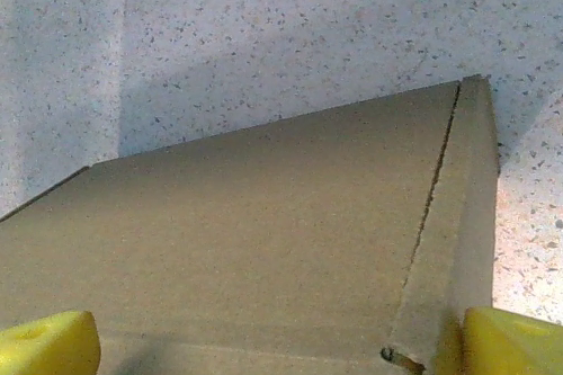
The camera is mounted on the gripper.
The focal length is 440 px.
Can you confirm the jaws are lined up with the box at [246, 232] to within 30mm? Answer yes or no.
yes
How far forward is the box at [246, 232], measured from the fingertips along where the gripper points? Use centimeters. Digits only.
4.6
